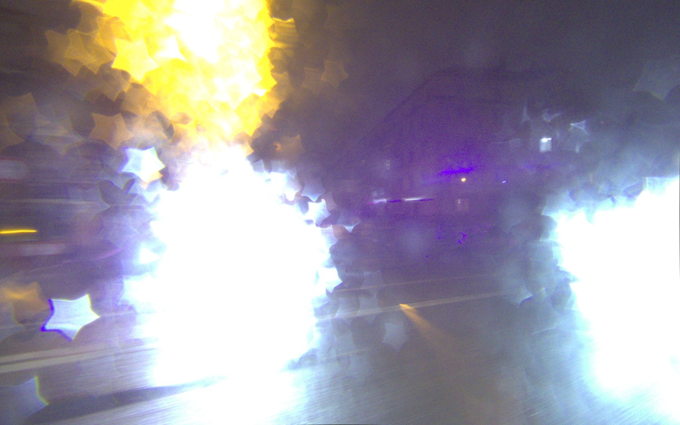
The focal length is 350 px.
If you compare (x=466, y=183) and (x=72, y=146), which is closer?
(x=72, y=146)

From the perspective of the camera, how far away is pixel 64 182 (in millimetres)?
9601

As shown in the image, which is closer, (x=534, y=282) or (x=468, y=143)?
(x=534, y=282)

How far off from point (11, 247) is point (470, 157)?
35967 millimetres

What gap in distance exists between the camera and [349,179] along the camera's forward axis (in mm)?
16984

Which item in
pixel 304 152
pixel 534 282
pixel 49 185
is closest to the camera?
pixel 534 282

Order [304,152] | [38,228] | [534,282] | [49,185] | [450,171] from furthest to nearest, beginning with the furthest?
1. [450,171]
2. [304,152]
3. [49,185]
4. [38,228]
5. [534,282]

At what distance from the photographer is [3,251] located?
25.6ft

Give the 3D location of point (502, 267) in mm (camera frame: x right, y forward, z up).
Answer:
(5046, 11009, -1581)

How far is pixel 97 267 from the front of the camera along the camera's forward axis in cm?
1027

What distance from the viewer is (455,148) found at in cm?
3619

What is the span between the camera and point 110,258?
12.1 metres

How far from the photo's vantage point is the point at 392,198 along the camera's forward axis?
4613 cm

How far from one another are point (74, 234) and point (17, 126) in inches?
314

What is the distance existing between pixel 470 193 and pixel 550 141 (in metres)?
9.29

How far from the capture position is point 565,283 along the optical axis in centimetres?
778

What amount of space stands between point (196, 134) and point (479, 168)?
2756 cm

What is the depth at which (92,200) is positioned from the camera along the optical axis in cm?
1005

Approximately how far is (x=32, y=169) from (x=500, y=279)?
11.7 m

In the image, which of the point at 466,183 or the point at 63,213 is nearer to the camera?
the point at 63,213

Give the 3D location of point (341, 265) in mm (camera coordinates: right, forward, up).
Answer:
(-34, 12151, -1671)

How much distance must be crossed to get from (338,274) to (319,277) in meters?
0.73

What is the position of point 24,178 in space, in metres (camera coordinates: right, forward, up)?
(-8.83, 9.70, 0.97)
